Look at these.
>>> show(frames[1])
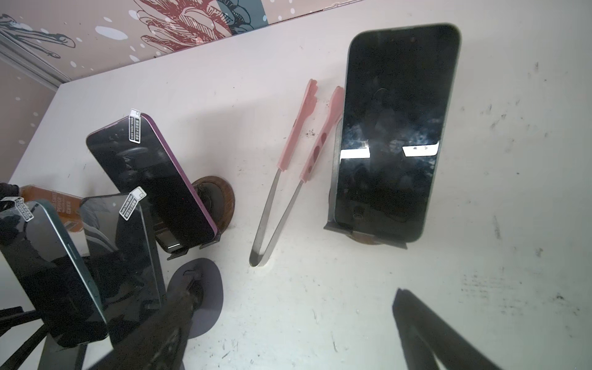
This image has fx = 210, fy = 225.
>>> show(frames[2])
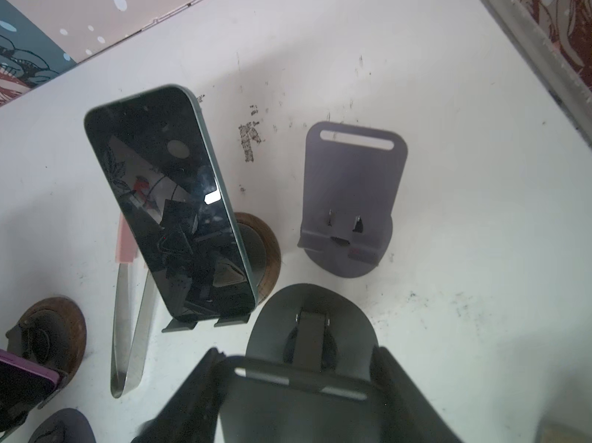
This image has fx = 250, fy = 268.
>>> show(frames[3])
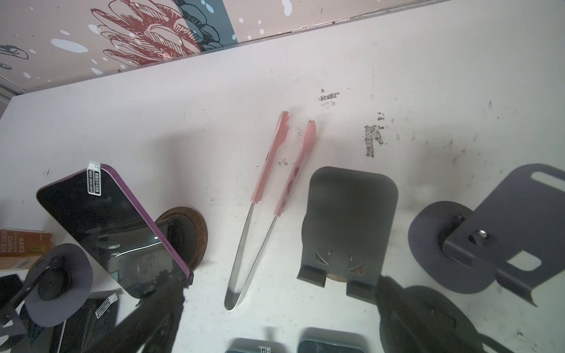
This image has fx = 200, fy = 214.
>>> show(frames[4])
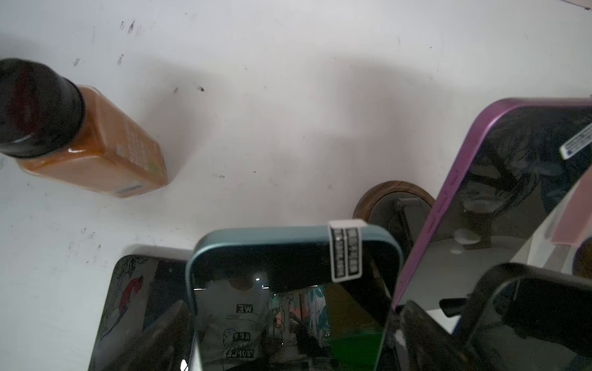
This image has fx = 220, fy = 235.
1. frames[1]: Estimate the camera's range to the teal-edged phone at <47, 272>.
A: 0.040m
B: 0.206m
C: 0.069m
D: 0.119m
B
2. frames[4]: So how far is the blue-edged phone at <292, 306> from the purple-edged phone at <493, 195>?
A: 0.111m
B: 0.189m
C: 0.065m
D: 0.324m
A
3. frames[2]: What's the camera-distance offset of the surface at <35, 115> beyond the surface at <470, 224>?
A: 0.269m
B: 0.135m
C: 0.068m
B
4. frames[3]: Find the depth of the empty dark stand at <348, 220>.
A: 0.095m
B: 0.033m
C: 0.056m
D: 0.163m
D
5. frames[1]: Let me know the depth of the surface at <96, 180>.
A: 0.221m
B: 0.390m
B
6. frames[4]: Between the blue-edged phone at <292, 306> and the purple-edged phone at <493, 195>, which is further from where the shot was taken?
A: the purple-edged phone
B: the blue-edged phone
A
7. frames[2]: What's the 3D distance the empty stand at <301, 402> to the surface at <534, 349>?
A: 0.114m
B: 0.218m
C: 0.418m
B
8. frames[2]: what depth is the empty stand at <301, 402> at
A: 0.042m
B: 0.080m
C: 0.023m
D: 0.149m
B
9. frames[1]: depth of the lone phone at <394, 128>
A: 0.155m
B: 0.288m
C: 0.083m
A
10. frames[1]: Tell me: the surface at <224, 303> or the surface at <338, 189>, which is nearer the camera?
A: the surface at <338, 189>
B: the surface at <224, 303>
A
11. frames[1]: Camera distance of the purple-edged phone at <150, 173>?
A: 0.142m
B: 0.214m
B
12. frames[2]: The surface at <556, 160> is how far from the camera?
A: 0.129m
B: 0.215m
B
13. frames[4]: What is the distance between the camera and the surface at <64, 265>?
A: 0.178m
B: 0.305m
A
